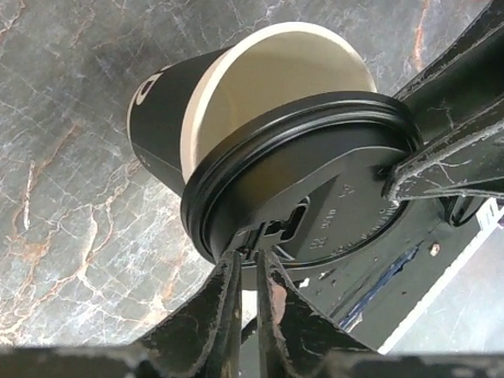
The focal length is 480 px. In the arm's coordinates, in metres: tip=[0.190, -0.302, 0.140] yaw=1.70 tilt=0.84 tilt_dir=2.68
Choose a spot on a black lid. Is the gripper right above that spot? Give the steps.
Black lid: pixel (308, 203)
Going straight down, the gripper lands at: (122, 194)
Error right in the picture ≈ 0.018 m
Error up in the picture ≈ 0.018 m
Picture right, in the arm's axes = (cos(yaw), sin(yaw)) = (cos(1.70), sin(1.70)) = (-0.129, 0.992)
Picture up, in the arm's axes = (-sin(yaw), cos(yaw)) = (-0.992, -0.129)
Move = error right × picture right + error up × picture up = 0.018 × (-0.129, 0.992) + 0.018 × (-0.992, -0.129) = (-0.020, 0.016) m
Target = tip + move = (0.190, -0.302) + (-0.020, 0.016) = (0.170, -0.286) m
Length of the move = √((-0.020)² + 0.016²) = 0.026 m
Lined up (within 0.02 m)? 0.026 ≥ 0.02, so no
